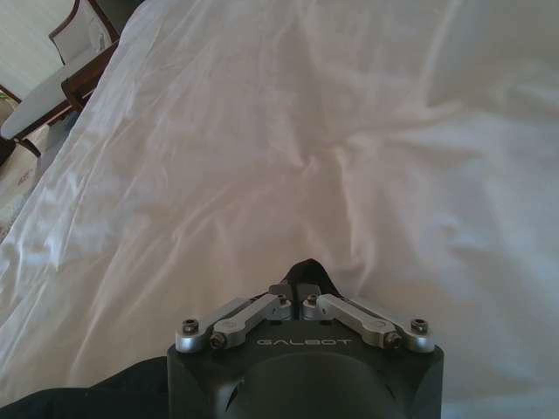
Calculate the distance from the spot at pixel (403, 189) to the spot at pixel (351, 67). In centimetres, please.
20
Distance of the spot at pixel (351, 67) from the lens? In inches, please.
15
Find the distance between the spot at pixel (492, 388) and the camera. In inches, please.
7
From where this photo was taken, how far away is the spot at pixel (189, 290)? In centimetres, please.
31
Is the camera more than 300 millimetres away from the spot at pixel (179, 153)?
Yes.
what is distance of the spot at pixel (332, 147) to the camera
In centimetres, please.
34
